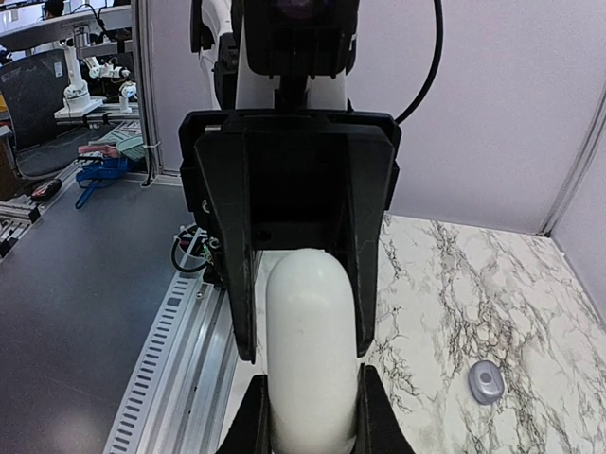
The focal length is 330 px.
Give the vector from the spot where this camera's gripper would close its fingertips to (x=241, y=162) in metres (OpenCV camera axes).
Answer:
(-0.021, -0.075, 0.023)

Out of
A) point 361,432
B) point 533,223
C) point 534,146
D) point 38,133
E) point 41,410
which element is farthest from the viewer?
point 38,133

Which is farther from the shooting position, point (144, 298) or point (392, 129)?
point (144, 298)

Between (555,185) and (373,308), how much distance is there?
34.38 inches

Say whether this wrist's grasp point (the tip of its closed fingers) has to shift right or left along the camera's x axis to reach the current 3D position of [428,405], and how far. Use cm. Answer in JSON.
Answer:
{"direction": "right", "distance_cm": 16.7}

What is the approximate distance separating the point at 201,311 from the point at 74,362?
0.199 m

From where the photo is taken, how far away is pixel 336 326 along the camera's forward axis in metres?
0.077

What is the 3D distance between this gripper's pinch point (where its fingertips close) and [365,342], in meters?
0.026

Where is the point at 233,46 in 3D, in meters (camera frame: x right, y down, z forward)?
(-0.056, -0.162, 0.264)

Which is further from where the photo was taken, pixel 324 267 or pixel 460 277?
pixel 460 277

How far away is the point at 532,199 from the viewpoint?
692 millimetres

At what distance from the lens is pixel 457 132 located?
616 mm

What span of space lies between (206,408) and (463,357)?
353mm

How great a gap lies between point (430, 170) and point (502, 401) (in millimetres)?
493

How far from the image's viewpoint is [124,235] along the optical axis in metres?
0.544

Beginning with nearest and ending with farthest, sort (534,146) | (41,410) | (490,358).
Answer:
(41,410) < (490,358) < (534,146)

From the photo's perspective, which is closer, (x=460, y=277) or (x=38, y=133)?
(x=460, y=277)

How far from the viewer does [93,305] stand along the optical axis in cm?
41.9

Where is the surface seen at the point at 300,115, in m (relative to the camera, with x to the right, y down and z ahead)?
(0.003, -0.052, 0.149)

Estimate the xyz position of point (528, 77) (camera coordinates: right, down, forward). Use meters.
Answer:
(0.493, -0.312, 0.518)

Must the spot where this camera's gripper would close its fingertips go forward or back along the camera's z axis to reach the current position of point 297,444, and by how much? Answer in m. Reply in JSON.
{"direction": "back", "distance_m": 0.024}

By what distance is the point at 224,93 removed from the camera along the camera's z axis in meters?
0.239

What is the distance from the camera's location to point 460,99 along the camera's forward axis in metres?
0.572

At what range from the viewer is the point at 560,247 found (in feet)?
2.166

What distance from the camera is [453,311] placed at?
1.542 feet

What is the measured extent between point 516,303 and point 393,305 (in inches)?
9.91

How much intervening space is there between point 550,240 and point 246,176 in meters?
0.858
